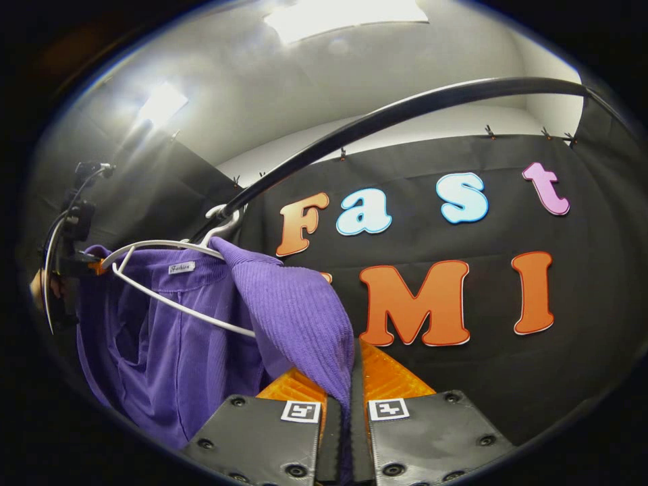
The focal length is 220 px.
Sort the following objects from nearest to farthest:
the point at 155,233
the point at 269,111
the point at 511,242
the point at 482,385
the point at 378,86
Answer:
the point at 482,385, the point at 511,242, the point at 155,233, the point at 378,86, the point at 269,111

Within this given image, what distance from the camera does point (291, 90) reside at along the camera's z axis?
159.3cm

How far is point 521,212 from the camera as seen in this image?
0.540 m

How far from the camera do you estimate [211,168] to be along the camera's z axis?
1214 millimetres

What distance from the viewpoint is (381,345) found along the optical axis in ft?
2.104

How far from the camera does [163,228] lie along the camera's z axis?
982 millimetres

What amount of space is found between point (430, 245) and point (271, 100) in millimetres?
2146

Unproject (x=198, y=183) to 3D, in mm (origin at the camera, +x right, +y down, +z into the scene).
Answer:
(-812, -436, 1182)

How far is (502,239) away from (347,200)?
673 mm

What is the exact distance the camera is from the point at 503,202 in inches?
23.33

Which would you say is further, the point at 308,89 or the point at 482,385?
the point at 308,89

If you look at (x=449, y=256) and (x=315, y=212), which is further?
(x=315, y=212)

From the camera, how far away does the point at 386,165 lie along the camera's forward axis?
938 millimetres

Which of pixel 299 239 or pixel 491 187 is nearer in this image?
pixel 491 187

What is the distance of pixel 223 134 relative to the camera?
207.0 cm

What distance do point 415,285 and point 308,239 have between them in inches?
20.30

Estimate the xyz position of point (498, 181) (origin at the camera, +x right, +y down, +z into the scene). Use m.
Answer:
(0.690, -0.291, 0.627)

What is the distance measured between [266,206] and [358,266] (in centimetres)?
71.7

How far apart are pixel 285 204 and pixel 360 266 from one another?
0.601 m

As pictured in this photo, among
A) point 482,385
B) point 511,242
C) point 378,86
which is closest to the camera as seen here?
point 482,385

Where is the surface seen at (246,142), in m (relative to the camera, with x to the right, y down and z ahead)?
(-0.949, -1.369, 2.232)

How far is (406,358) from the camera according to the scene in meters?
0.579

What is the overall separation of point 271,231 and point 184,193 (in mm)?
653
